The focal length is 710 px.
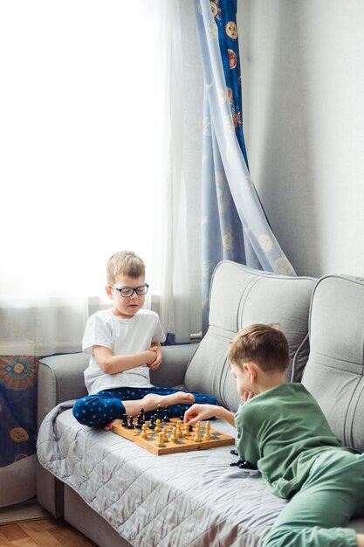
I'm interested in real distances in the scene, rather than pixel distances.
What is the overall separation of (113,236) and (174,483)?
1.43 meters

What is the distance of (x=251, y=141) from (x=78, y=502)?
1919 millimetres

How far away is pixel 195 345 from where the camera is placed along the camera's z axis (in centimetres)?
329

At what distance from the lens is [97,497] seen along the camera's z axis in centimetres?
239

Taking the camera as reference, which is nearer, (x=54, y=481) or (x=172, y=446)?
(x=172, y=446)

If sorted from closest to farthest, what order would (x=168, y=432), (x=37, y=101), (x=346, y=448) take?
(x=346, y=448)
(x=168, y=432)
(x=37, y=101)

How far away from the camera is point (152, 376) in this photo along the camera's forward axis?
3043 mm

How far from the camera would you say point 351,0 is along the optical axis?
2920mm

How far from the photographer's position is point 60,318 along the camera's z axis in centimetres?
311

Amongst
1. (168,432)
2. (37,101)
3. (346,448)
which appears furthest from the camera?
(37,101)

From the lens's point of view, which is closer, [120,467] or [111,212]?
[120,467]

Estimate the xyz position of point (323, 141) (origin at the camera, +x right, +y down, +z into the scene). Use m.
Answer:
(0.62, -0.57, 3.09)

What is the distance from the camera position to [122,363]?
2.82 meters

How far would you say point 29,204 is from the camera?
9.84ft

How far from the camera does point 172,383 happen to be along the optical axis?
3105 millimetres

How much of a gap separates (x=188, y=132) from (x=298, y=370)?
1420mm

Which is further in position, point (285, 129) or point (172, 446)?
point (285, 129)

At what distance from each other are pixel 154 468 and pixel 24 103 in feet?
5.33

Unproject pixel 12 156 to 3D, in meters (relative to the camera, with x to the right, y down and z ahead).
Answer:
(-0.70, -0.48, 2.95)

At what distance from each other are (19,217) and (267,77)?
138cm

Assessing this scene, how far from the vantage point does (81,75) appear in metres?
3.08

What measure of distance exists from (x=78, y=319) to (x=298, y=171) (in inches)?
47.1

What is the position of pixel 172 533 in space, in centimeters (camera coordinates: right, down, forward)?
(-3, 73, 201)
